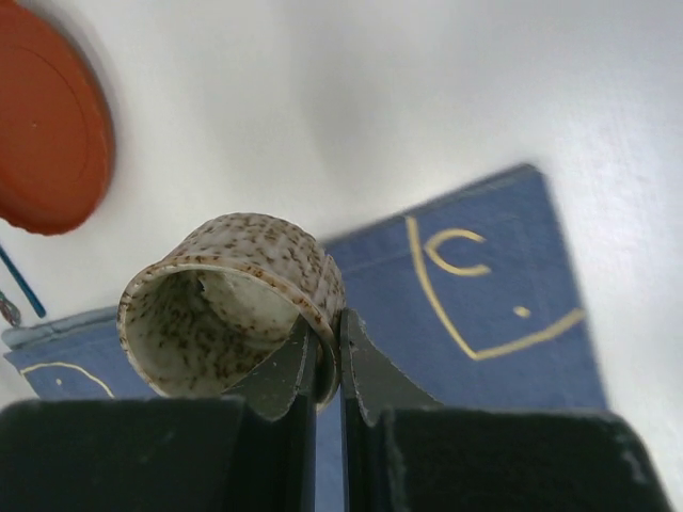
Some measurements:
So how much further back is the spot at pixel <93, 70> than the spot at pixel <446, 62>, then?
about 66 mm
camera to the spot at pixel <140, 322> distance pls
about 136 mm
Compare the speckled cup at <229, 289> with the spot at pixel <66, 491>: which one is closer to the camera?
the spot at pixel <66, 491>
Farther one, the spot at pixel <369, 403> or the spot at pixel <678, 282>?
the spot at pixel <678, 282>
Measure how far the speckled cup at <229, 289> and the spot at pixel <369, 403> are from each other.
about 103 mm
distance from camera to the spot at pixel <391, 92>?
about 237 mm
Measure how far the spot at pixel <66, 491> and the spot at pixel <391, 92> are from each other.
about 241 mm
